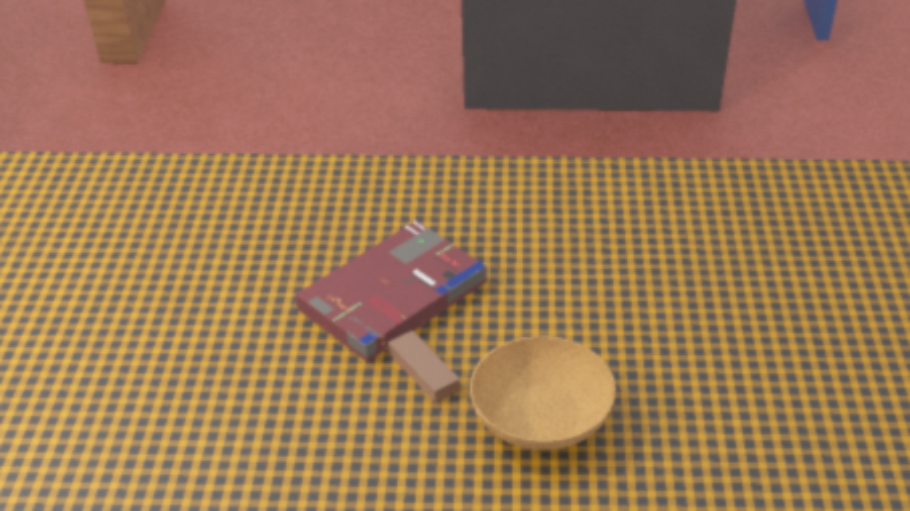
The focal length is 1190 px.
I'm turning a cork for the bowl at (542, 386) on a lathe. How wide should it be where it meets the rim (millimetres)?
129 millimeters
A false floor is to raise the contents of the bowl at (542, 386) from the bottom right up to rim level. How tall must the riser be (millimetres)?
35 millimeters
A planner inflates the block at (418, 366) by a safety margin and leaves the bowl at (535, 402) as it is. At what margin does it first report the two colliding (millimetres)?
24 millimeters
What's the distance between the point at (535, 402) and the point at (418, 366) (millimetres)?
118 millimeters
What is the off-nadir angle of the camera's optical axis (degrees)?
50°
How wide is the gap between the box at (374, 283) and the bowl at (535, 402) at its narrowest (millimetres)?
105 millimeters
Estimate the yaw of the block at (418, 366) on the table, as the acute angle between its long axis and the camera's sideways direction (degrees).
56°
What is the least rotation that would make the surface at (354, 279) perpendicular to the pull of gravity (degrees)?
0°
